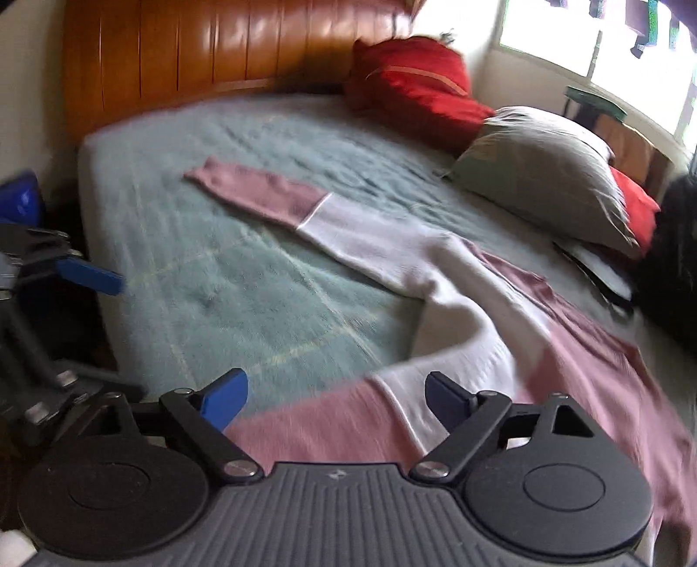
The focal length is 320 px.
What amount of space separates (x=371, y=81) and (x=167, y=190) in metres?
0.76

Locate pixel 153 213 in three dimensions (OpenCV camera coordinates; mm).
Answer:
(-248, -116, 373)

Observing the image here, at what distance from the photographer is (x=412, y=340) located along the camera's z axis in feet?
0.96

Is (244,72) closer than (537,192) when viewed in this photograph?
No

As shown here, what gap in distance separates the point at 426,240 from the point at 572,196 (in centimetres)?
39.0

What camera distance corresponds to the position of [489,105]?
196.0 centimetres

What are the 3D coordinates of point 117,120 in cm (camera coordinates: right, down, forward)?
(-66.2, -53.7, 69.1)

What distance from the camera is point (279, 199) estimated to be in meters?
0.43

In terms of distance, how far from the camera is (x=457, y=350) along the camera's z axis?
9.30 inches

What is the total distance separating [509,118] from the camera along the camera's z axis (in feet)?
2.26

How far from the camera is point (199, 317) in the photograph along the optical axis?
27.6 cm

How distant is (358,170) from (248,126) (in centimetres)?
32.4

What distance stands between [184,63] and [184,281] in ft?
2.93

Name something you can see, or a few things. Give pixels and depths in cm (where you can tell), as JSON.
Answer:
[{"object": "sweater", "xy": [392, 248], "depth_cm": 38.6}, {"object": "folded sleeve", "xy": [314, 428]}, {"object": "window", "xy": [610, 39]}, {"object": "wooden headboard", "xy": [209, 57], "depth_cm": 76.4}]

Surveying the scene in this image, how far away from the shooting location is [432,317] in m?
0.30

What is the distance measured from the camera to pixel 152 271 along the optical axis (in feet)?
1.00

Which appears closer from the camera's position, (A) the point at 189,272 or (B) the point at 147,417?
(B) the point at 147,417

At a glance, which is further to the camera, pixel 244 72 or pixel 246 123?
pixel 244 72
